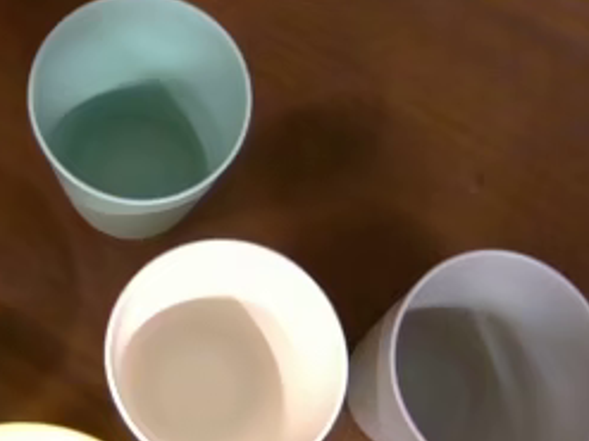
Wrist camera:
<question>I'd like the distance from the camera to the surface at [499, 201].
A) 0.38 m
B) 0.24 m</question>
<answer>A</answer>
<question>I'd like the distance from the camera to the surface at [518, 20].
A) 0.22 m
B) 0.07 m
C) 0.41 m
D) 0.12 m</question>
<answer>C</answer>
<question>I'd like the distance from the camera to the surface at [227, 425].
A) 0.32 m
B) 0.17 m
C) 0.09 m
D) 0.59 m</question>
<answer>A</answer>
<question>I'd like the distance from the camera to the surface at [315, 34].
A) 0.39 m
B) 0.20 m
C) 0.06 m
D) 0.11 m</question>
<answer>A</answer>
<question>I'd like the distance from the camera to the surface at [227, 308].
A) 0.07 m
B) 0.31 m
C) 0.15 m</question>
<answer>B</answer>
